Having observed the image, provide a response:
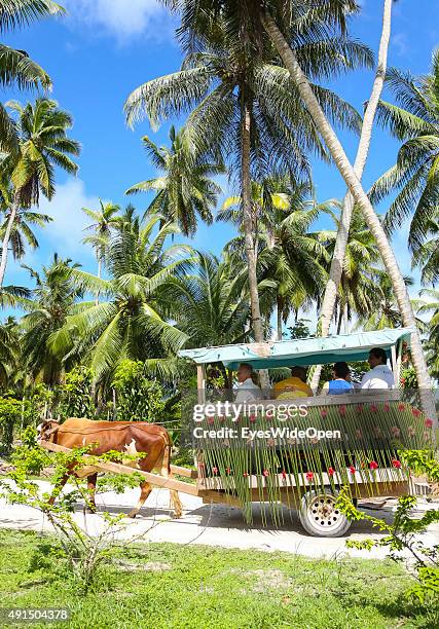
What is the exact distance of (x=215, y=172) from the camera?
24.3 metres

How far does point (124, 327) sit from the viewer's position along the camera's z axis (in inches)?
901

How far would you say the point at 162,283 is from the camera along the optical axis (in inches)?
862

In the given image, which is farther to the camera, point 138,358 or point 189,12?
point 138,358

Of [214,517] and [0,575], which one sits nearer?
[0,575]

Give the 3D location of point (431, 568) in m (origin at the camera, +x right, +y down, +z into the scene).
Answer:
(1.50, 1.80, 3.92)

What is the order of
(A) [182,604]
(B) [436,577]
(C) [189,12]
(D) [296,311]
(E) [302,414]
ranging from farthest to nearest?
(D) [296,311]
(C) [189,12]
(E) [302,414]
(A) [182,604]
(B) [436,577]

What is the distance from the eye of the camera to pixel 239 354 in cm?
787

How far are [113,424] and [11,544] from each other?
2.96 metres

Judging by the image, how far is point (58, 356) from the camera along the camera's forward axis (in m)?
29.8

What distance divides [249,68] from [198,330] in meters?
9.70

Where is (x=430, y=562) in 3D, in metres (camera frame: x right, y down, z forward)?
(2.20, 2.59, 5.79)

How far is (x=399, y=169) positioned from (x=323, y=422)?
1320cm

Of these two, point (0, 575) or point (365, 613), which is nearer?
point (365, 613)

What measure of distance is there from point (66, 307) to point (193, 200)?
10005 mm

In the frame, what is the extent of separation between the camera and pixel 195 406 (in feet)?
24.8

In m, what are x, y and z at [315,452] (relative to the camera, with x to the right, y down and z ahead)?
(1.22, 1.76, 7.07)

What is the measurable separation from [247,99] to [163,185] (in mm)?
14749

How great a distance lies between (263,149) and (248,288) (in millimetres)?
6509

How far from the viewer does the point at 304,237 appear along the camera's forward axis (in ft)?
86.5

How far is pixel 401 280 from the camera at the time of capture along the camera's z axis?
11.8 m

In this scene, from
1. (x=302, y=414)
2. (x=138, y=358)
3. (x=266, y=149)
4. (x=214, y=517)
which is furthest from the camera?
(x=138, y=358)

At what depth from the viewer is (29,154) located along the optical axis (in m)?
26.0
